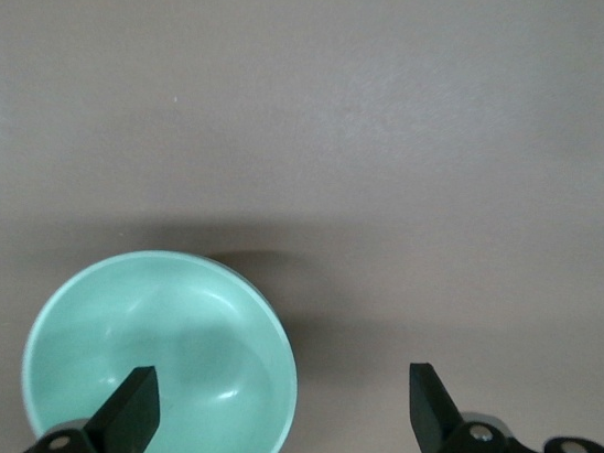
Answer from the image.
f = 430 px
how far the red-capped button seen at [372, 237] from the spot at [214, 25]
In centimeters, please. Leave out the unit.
can't see any red-capped button
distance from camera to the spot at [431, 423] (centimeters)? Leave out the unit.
12.0
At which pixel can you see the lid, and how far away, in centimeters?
no lid in view
